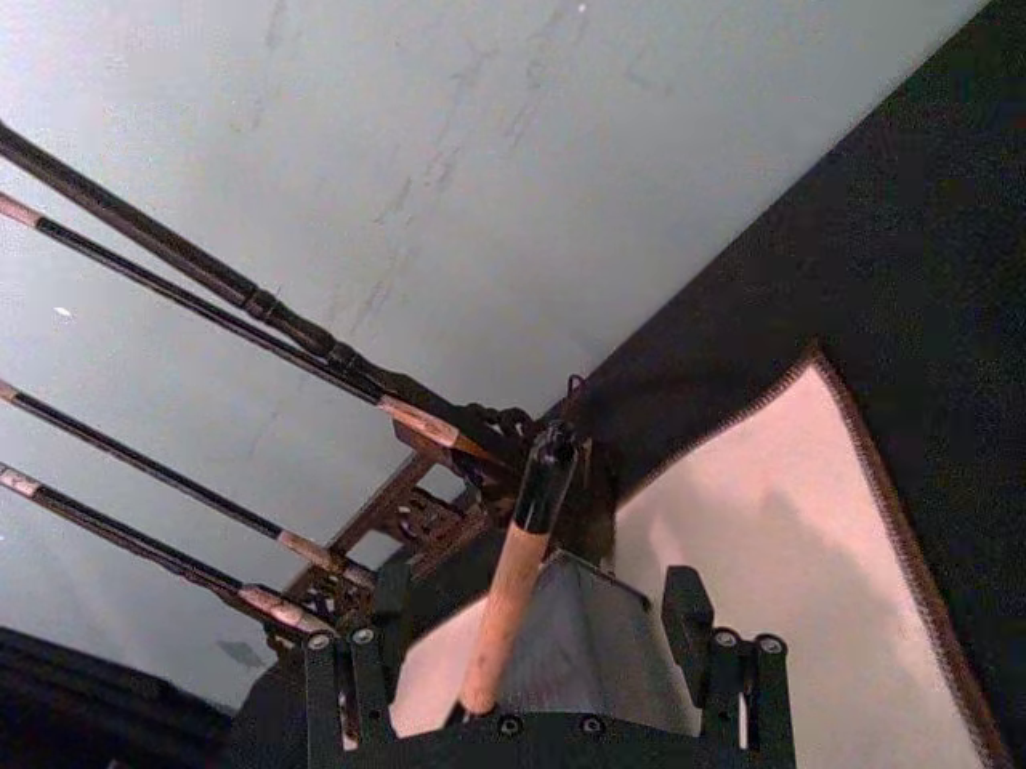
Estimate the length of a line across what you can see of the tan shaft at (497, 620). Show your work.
Physical size ≈ 1.3 cm
Edge pixels: (482, 615), (519, 627)
Size in the image = sqrt((519 - 482)^2 + (627 - 615)^2) = 39 px
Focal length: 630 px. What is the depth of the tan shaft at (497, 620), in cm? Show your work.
Distance = focal length * physical size / size in the image = 630 * 1.3 / 39 = 21.0 cm
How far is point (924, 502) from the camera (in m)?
0.192
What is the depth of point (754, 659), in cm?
13.1
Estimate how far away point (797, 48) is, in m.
0.323
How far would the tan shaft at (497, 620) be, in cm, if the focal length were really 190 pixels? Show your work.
Distance = focal length * physical size / size in the image = 190 * 1.3 / 39 = 6.3 cm
